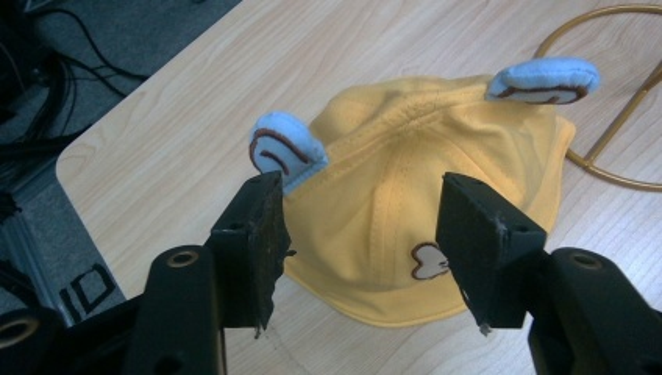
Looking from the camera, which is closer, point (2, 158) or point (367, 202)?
point (367, 202)

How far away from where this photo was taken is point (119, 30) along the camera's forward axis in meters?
1.260

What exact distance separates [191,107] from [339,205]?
0.231m

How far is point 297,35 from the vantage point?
13.17 inches

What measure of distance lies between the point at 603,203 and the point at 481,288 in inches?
8.93

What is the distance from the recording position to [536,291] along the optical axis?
2.91 inches

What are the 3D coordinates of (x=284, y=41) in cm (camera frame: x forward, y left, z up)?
(33.5, 4.6, 14.5)

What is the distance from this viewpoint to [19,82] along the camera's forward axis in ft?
3.927

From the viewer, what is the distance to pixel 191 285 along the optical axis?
0.064m

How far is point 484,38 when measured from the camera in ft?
0.976

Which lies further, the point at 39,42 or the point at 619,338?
the point at 39,42

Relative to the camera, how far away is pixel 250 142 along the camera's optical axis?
0.558 feet

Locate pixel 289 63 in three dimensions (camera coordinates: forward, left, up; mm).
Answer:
(327, 40, 120)

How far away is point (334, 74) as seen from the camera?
0.314 metres

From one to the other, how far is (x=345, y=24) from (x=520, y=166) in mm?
235

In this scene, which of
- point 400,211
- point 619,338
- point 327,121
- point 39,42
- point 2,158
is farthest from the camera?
point 39,42

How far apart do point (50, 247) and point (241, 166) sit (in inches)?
43.54

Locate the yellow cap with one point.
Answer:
[437,188]
